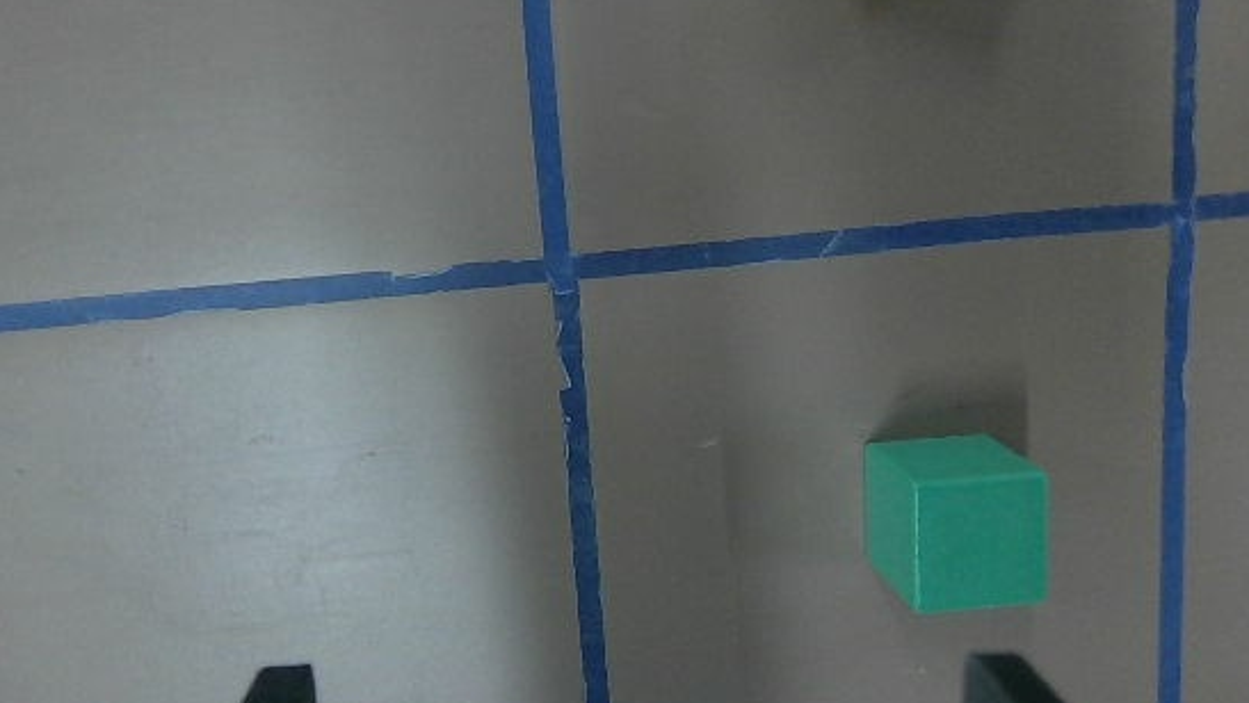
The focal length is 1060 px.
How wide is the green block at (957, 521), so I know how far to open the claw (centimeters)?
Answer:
Approximately 6.4cm.
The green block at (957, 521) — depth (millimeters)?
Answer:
367mm.
